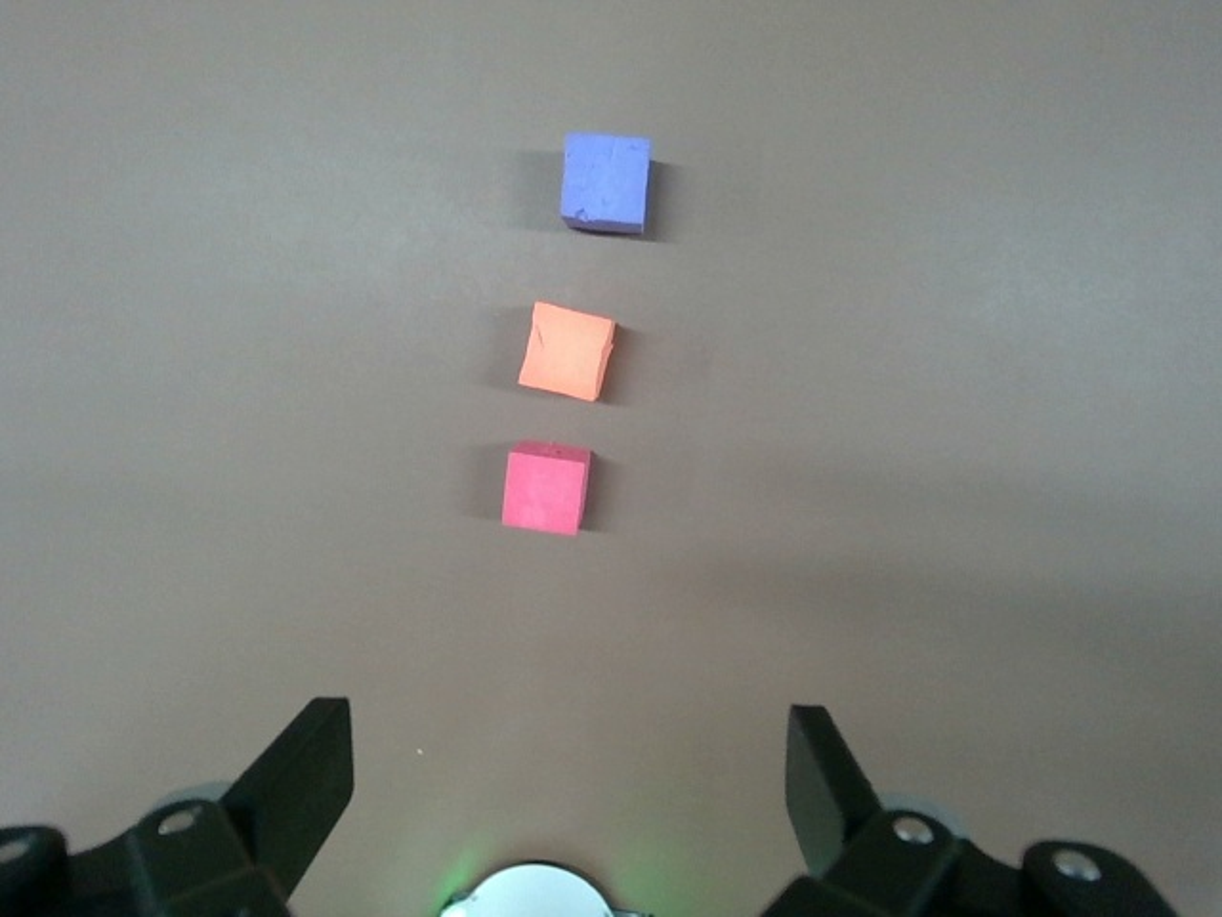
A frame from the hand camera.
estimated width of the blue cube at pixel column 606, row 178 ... 5.9 centimetres.
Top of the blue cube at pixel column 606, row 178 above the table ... 5.8 centimetres.
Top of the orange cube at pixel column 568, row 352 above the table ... 5.9 centimetres.
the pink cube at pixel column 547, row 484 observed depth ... 57.4 centimetres.
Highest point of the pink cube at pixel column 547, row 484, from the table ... 5.8 centimetres.
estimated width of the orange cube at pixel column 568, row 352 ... 5.9 centimetres.
